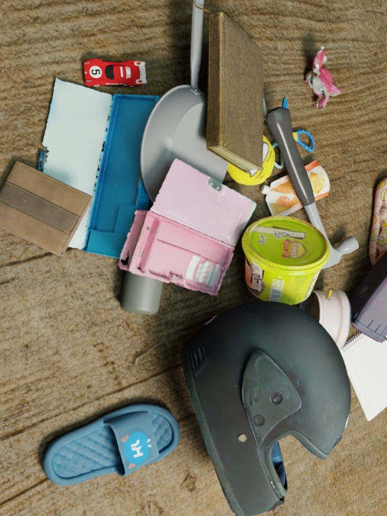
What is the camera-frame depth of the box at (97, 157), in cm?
98.1
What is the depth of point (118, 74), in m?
0.979
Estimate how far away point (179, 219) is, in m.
0.991
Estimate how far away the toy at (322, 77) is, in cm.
117.6
